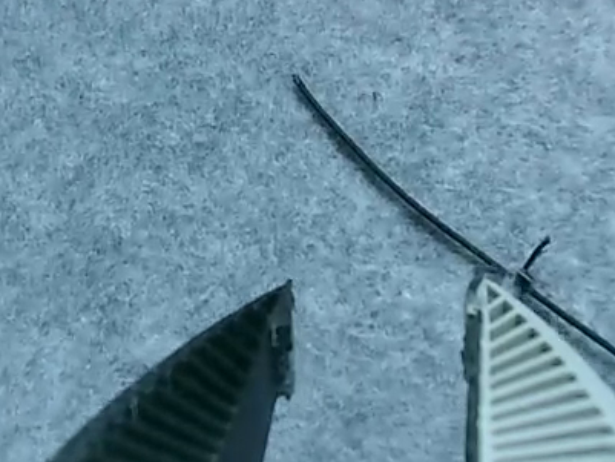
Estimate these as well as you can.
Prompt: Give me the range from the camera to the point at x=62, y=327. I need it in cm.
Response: The z-distance from the camera to the point at x=62, y=327 is 19.5 cm.

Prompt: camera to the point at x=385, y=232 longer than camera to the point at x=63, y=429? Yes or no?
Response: no

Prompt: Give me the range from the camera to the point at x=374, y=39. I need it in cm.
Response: The scene depth at the point at x=374, y=39 is 17.2 cm.

